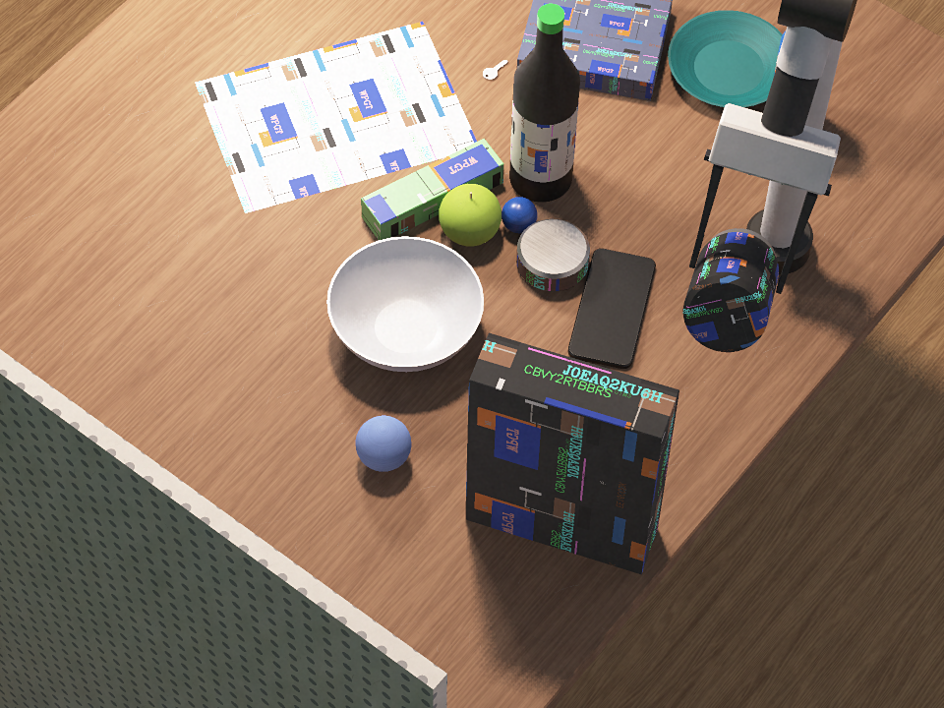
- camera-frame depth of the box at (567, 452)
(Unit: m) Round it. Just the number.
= 2.6
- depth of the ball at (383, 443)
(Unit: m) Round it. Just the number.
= 2.8
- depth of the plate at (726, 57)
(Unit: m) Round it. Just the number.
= 3.2
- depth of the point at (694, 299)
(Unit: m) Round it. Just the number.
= 2.6
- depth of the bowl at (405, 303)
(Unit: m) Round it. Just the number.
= 3.0
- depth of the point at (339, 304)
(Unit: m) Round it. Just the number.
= 2.9
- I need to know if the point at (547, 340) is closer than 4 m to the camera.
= yes
